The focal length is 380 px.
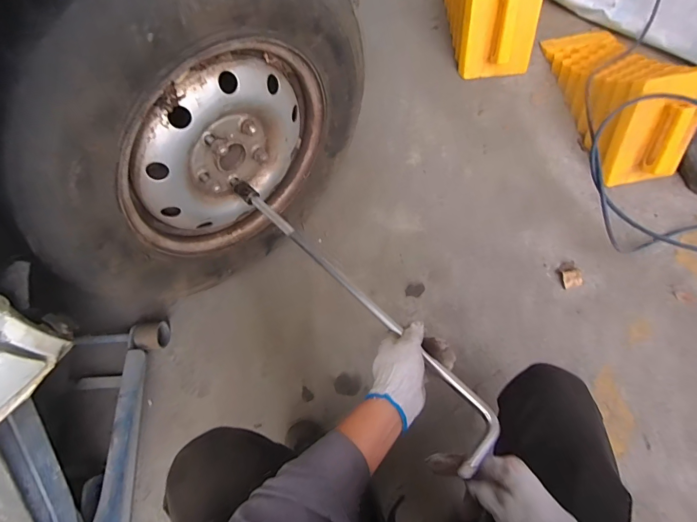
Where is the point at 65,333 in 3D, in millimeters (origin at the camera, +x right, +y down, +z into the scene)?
(-370, 95, 497)

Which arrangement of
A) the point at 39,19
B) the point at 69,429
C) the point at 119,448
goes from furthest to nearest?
1. the point at 69,429
2. the point at 119,448
3. the point at 39,19

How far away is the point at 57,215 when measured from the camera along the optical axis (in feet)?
1.460

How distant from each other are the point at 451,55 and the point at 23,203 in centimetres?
104.7

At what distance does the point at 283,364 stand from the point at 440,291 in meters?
0.393

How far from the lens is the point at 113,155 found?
44.3 cm

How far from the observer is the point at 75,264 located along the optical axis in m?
0.498

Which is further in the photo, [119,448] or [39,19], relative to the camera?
[119,448]

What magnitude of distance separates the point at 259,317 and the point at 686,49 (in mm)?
1313

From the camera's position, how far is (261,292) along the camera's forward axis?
88.1 cm

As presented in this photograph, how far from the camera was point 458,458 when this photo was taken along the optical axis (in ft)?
1.473

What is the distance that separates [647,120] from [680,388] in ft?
1.907

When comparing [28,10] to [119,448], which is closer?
[28,10]

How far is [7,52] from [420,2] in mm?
1109

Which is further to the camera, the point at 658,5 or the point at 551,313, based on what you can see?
the point at 658,5

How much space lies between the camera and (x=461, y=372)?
0.842 m

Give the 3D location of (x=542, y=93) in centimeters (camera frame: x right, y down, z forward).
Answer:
(52.5, -45.5, 103.0)

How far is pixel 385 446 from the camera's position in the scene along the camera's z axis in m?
0.425

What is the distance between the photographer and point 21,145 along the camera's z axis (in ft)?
1.273

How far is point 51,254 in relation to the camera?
47.4cm

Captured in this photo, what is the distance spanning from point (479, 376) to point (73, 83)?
0.837m

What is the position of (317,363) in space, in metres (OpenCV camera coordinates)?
(-0.069, 0.228, 0.844)

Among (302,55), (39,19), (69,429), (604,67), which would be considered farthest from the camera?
(604,67)
